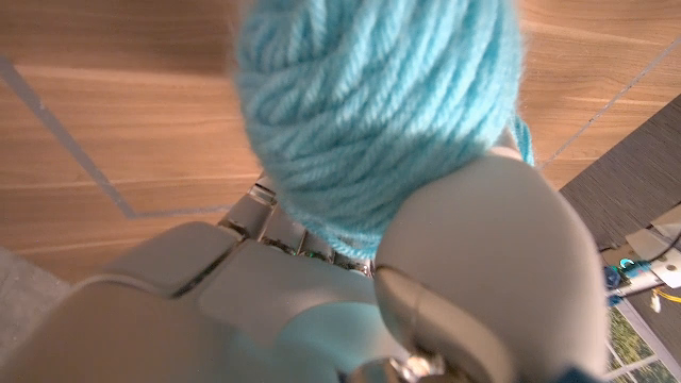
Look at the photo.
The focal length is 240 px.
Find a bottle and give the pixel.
Not found.
